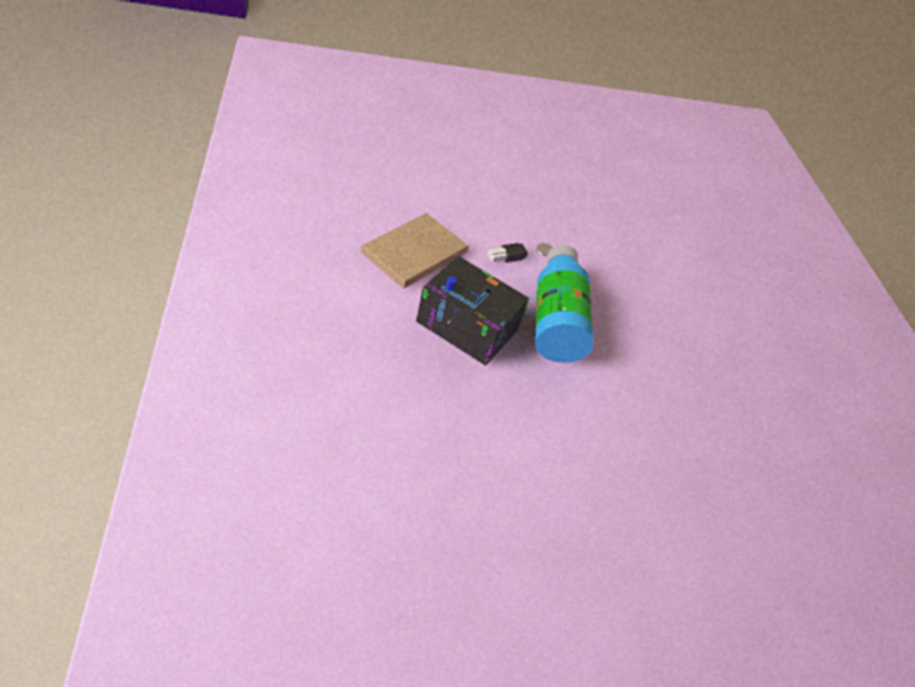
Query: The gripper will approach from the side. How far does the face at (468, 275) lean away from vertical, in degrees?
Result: 90 deg
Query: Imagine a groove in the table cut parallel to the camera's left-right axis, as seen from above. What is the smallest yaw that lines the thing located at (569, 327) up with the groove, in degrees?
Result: 85 deg
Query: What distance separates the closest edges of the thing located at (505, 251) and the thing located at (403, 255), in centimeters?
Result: 2.0 cm
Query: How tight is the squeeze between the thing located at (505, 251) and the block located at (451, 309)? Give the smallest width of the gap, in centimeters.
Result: 5.9 cm
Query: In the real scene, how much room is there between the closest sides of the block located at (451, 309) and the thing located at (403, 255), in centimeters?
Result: 2.6 cm
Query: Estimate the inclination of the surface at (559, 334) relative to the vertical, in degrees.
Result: 0 deg
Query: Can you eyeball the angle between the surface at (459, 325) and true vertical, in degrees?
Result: 0 deg
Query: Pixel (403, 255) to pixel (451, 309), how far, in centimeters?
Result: 10.2 cm
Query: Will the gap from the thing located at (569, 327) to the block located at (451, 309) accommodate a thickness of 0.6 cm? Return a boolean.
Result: True
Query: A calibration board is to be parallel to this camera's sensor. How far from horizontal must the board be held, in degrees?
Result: 42 deg
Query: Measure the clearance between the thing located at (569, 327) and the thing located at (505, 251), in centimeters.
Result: 2.4 cm
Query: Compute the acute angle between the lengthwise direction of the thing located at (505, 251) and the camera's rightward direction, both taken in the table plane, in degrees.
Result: 23 deg
